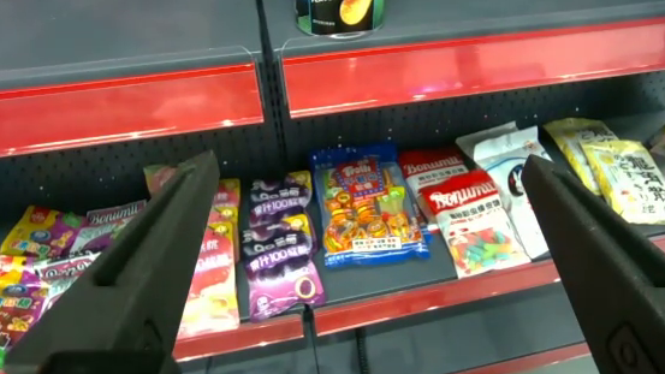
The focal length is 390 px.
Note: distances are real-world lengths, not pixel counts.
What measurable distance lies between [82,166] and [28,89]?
47.1 cm

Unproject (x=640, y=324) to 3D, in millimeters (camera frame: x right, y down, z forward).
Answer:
(60, 27, 73)

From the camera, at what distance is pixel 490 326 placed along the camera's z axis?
3.126ft

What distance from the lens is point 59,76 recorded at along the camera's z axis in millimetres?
247

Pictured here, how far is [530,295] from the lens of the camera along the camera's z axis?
3.285 feet

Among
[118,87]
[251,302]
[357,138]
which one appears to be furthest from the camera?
[357,138]

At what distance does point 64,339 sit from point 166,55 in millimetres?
229

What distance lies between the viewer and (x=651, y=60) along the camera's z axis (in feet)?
0.955

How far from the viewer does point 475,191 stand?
2.115 ft

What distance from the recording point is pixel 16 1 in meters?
0.331

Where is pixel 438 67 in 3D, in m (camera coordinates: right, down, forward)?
(0.075, -0.083, 0.271)

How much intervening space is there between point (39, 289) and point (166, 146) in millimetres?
287

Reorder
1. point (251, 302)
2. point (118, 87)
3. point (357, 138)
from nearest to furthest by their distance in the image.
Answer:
point (118, 87)
point (251, 302)
point (357, 138)

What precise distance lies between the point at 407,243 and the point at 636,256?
1.729 feet

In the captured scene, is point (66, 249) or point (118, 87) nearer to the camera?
point (118, 87)

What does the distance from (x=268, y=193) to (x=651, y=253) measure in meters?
0.634

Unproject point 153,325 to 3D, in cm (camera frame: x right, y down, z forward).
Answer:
(-3.7, 2.9, 8.2)

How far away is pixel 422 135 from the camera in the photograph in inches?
29.11

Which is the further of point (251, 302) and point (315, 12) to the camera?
point (251, 302)

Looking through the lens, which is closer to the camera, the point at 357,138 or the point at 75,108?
the point at 75,108

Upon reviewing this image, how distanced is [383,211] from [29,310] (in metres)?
0.563

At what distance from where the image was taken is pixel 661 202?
664 millimetres

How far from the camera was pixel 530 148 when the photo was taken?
2.321 feet
